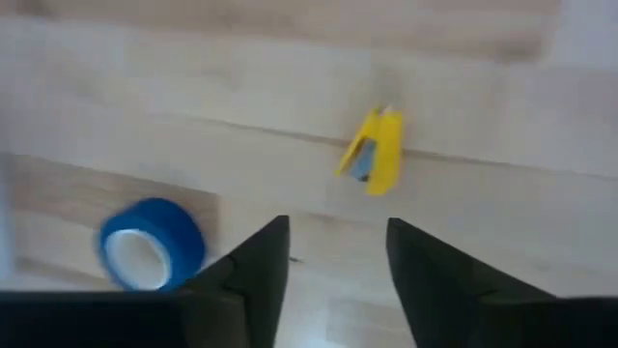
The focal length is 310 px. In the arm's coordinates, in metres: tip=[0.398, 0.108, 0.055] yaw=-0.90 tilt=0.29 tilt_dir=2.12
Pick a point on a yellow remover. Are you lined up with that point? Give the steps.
Yellow remover: at (374, 152)
Spot straight below the gripper: (362, 178)
Gap right in the picture ≈ 0.005 m
Gap up in the picture ≈ 0.015 m
Picture right, in the arm's axes = (cos(yaw), sin(yaw)) = (cos(-0.90), sin(-0.90)) = (0.622, -0.783)
Picture up, in the arm's axes = (-sin(yaw), cos(yaw)) = (0.783, 0.622)
Move = gap right × picture right + gap up × picture up = 0.005 × (0.622, -0.783) + 0.015 × (0.783, 0.622) = (0.015, 0.005) m
Goal = tip + move = (0.398, 0.108) + (0.015, 0.005) = (0.413, 0.113) m
Length of the move = √(0.015² + 0.005²) = 0.016 m
Lined up (within 0.02 m)? 0.016 < 0.02, so yes
